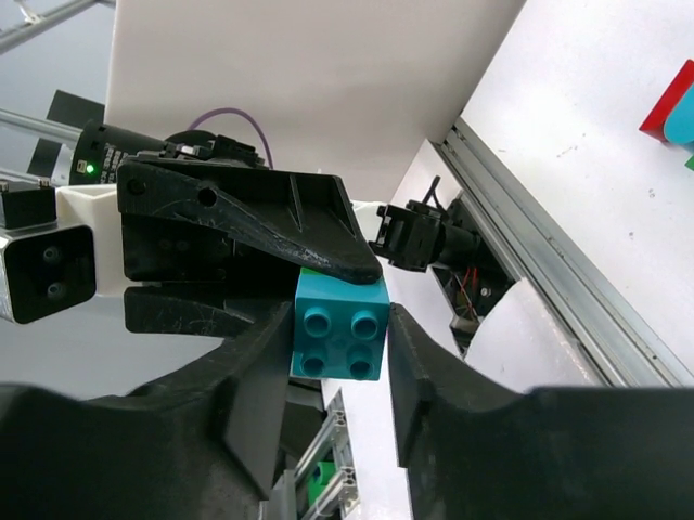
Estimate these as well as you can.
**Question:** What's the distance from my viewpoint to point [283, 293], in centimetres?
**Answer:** 22 centimetres

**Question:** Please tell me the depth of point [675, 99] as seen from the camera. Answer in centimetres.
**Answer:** 35 centimetres

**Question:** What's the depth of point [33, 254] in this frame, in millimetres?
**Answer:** 187 millimetres

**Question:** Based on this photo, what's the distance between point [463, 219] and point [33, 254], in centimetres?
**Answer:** 55 centimetres

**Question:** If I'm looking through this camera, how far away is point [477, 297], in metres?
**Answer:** 0.57 metres

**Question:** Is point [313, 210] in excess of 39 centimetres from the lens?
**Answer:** no

